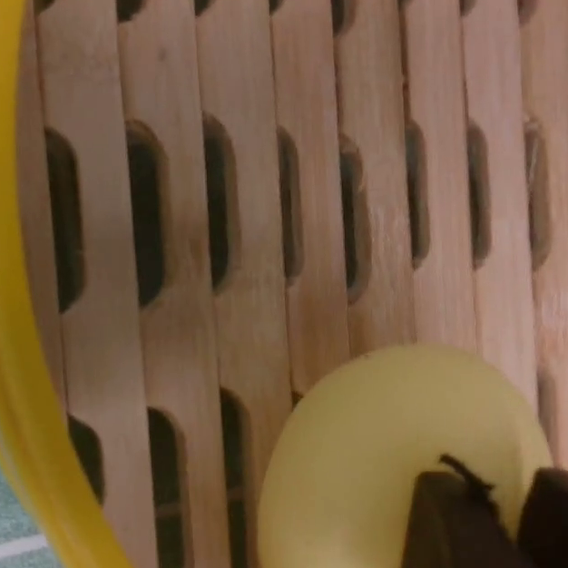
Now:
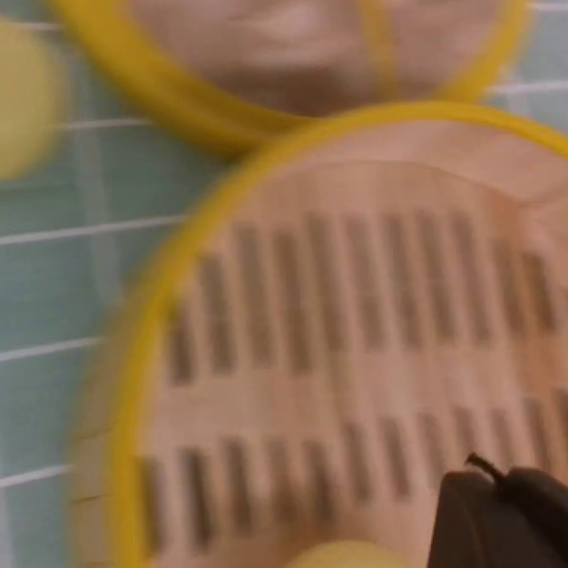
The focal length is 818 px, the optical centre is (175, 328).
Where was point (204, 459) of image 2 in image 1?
[167, 148]
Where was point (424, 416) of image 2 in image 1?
[530, 139]
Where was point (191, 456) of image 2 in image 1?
[145, 140]
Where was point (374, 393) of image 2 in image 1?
[462, 86]
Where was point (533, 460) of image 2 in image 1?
out of view
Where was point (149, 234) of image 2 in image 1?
out of view
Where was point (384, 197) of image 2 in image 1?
out of view
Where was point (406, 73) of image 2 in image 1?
out of view
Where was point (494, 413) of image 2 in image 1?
out of view
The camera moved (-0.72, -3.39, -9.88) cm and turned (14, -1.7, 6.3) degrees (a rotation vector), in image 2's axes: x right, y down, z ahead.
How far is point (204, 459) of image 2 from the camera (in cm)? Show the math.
Same point in image 1: (167, 148)
Lens distortion: small
With the camera's turn undone = (167, 148) rotated by (-14, 1.7, -6.3) degrees = (183, 351)
Disparity in y = 351 - 459 = -108 px
Pixels from centre = 351 - 328 = 23 px
Depth = (focal length * move down - pixels from centre * move ahead) / disparity = (818 * (-3.39) - 23 * (-9.88)) / (-108) = (-2773.02 - (-227.24)) / (-108) = -2545.78 / (-108) = 23.6 cm
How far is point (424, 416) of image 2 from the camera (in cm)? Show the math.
Same point in image 1: (530, 139)
Lens distortion: small
With the camera's turn undone = (530, 139) rotated by (-14, 1.7, -6.3) degrees = (536, 303)
Disparity in y = 303 - 416 = -113 px
Pixels from centre = 303 - 328 = -25 px
Depth = (focal length * move down - pixels from centre * move ahead) / disparity = (818 * (-3.39) - (-25) * (-9.88)) / (-113) = (-2773.02 - 247) / (-113) = -3020.02 / (-113) = 26.7 cm
